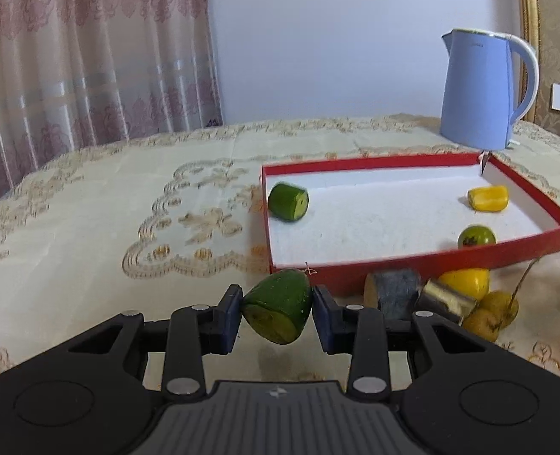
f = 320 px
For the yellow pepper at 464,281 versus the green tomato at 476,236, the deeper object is the green tomato.
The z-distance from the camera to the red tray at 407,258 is 21cm.
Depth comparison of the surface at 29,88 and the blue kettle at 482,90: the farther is the surface at 29,88.
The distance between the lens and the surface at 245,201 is 37cm.
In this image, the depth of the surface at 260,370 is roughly 18cm.
